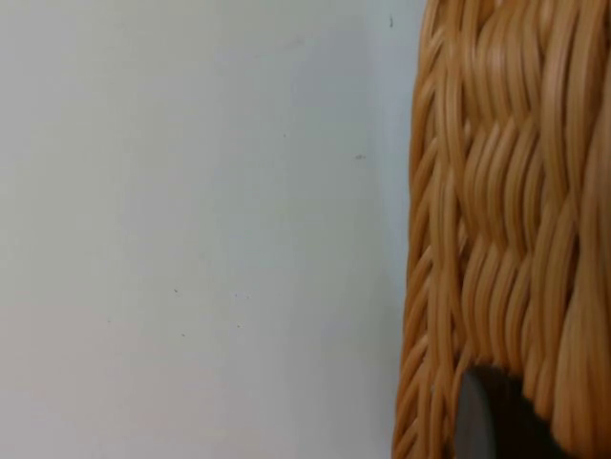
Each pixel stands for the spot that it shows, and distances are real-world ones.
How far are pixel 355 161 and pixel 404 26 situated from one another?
0.082m

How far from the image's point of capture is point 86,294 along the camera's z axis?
0.251 m

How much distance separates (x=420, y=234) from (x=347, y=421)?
0.202 meters

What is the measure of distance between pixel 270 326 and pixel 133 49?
14.4 cm

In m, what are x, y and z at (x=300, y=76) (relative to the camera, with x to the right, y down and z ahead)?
(-0.005, -0.082, 0.297)

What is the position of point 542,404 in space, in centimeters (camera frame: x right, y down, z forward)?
(4.0, 2.8, 10.1)

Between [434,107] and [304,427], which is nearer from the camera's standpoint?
[434,107]

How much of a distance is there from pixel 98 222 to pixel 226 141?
0.229 ft

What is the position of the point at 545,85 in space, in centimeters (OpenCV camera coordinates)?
(4.0, -2.6, 9.9)

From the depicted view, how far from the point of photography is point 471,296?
128 millimetres

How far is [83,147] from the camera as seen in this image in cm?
24.6

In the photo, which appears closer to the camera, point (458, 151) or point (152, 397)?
point (458, 151)

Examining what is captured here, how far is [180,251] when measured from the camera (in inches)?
10.64

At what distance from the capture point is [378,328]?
33.2cm

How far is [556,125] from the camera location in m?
0.097

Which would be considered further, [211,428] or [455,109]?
[211,428]

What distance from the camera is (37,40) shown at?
235 mm

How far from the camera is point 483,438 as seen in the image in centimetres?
9.3

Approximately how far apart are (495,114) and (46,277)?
7.67 inches

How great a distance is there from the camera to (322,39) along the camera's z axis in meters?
0.302
